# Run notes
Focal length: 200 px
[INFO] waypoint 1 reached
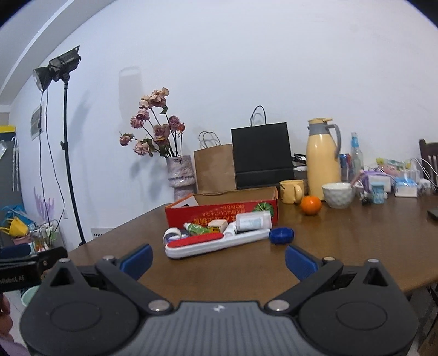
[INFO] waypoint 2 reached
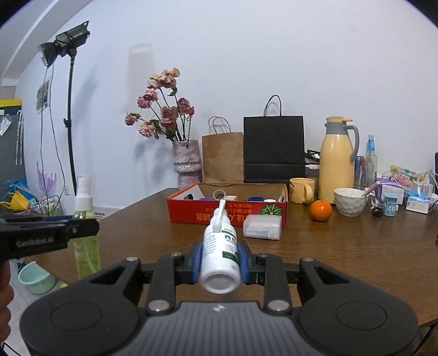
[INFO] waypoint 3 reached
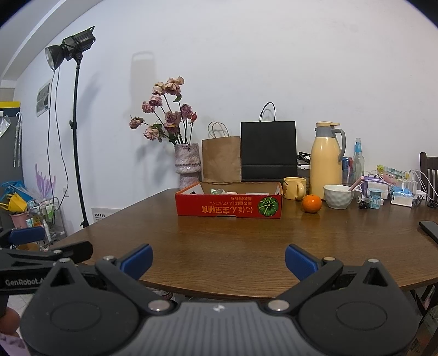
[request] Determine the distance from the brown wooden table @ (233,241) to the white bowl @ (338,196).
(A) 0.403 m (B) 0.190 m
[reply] (A)
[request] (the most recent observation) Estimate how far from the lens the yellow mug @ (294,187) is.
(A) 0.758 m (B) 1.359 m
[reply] (A)
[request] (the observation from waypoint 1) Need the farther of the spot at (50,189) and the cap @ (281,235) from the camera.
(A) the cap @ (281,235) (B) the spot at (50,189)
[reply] (B)
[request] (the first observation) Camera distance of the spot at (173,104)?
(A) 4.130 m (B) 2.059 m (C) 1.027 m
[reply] (C)
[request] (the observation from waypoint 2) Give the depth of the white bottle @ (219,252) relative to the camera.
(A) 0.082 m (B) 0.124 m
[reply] (B)
